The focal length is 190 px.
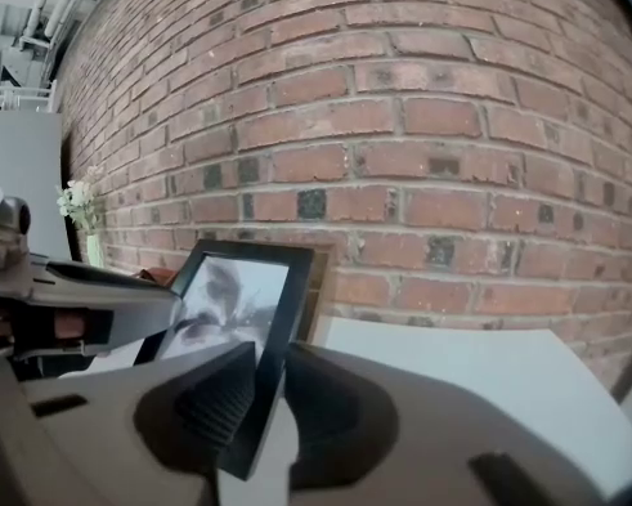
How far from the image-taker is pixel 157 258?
377 millimetres

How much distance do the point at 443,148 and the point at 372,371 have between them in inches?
10.49

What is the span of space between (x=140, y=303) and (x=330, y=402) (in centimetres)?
11.2

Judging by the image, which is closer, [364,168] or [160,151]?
[364,168]

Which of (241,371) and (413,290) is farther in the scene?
(413,290)

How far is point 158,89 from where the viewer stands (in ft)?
0.869

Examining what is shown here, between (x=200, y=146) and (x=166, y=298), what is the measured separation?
30.9 cm

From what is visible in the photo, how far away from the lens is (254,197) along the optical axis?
286 mm

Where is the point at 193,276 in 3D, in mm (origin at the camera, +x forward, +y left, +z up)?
(138, 99, -20)

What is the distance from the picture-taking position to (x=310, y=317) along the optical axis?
15.3cm

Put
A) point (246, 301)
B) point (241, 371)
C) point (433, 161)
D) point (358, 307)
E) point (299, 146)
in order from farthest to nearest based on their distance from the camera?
1. point (358, 307)
2. point (299, 146)
3. point (433, 161)
4. point (246, 301)
5. point (241, 371)

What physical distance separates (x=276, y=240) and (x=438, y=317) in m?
0.269

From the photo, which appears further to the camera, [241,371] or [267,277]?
[267,277]

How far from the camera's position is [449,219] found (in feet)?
0.774

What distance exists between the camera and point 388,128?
0.225 metres

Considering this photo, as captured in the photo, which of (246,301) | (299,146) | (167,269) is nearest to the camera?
(246,301)

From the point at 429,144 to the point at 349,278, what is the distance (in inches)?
8.16

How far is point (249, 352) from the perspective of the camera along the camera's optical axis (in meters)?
0.099

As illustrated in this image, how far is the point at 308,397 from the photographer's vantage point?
91mm

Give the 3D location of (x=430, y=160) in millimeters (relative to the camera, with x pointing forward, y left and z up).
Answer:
(224, -148, 114)

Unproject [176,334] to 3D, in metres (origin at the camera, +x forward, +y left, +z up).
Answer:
(0.118, 0.104, -0.064)

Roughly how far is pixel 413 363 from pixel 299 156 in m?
0.303

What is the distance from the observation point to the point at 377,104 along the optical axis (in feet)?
0.718
